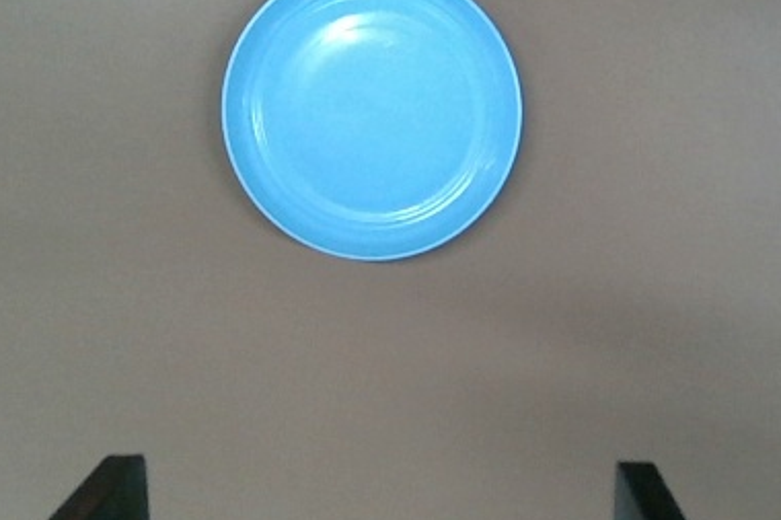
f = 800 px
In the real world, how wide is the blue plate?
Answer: 20.0 cm.
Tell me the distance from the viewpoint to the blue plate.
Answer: 54.4 cm.
